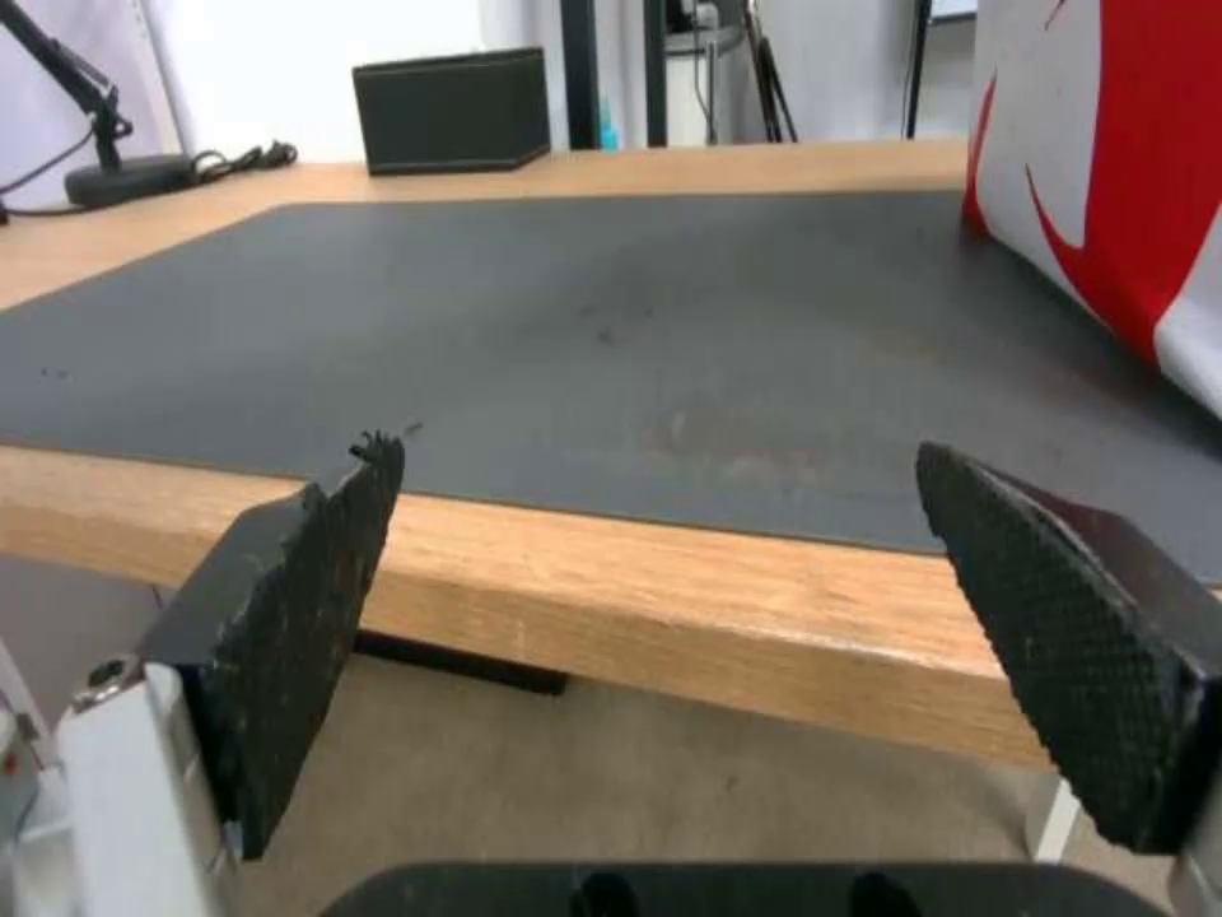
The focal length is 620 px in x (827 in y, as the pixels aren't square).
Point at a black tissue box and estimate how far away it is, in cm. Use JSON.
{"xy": [469, 112], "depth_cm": 71.1}
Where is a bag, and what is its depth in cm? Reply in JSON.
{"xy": [1096, 129], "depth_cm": 23.0}
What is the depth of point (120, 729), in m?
0.07
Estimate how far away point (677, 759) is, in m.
1.07
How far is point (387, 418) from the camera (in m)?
0.28
